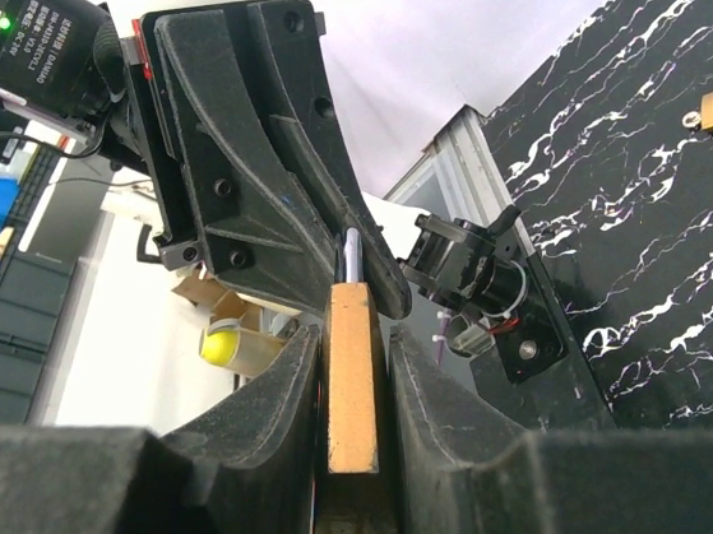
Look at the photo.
Q: Given pixel (601, 202) and pixel (42, 330), return the one closer to the camera.
(A) pixel (601, 202)
(B) pixel (42, 330)
A: (A) pixel (601, 202)
Q: Given pixel (93, 10) and pixel (216, 64), return the one closer to the camera.
(A) pixel (216, 64)
(B) pixel (93, 10)
A: (A) pixel (216, 64)
Q: Given pixel (156, 295) and pixel (278, 267), return the one closer to the camera.
(A) pixel (156, 295)
(B) pixel (278, 267)
A: (B) pixel (278, 267)
